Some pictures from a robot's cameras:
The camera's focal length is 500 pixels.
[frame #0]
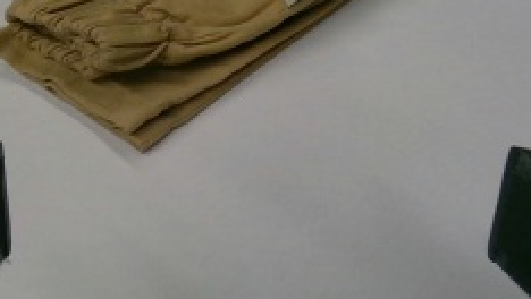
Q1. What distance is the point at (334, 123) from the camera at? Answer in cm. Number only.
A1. 21.4

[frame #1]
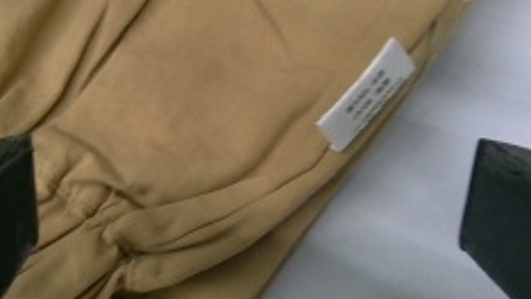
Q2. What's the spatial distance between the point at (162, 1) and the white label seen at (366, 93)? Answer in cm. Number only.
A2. 8.0

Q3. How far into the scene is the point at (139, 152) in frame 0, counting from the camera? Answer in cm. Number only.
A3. 21.6

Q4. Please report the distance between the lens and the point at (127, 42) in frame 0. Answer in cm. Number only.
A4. 20.9

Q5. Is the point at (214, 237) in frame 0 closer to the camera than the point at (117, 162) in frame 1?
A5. No

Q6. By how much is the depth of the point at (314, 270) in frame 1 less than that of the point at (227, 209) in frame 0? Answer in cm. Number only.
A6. 6.2

